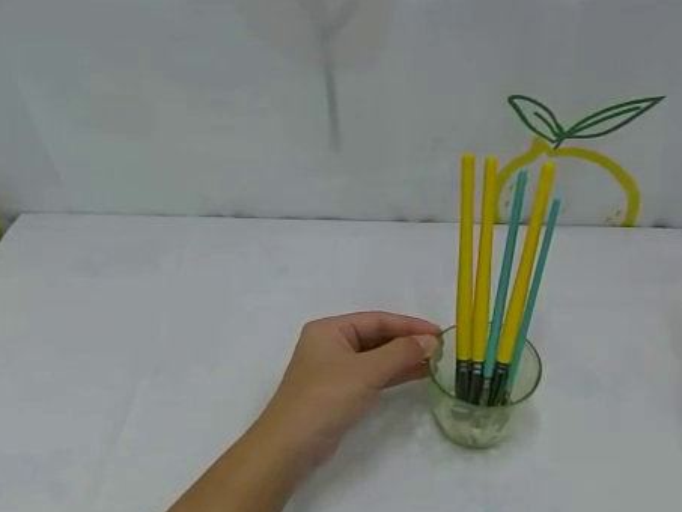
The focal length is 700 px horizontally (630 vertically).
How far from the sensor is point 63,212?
69.7 cm

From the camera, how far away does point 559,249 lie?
24.39 inches

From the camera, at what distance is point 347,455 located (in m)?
0.501

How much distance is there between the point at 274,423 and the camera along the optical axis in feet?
1.420

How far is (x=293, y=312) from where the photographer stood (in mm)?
568

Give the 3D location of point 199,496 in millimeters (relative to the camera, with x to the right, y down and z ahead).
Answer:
(-78, 148, 408)

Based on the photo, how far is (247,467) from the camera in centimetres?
41.3

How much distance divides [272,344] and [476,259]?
0.588 ft

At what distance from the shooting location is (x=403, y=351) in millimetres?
456

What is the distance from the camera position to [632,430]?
50.1cm

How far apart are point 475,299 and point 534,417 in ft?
0.380

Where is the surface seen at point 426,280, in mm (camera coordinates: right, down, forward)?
(72, 22, 597)

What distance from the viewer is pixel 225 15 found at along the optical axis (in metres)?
0.497

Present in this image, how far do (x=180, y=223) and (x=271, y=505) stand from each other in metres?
0.339

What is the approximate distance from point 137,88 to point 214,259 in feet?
0.569

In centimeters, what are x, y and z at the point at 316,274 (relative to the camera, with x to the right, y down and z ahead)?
(-2.1, 1.7, 60.6)
